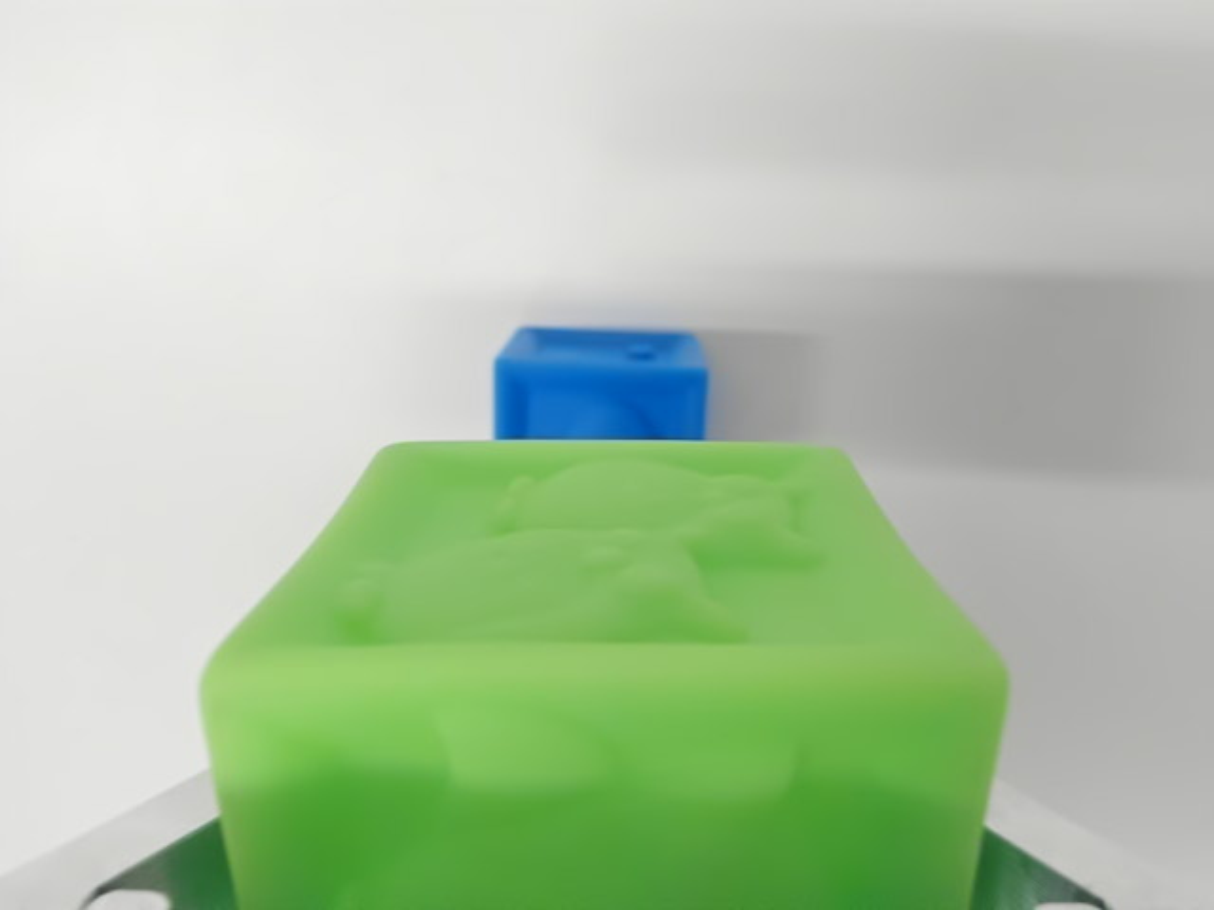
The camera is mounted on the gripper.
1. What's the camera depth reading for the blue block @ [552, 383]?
24.0 centimetres.
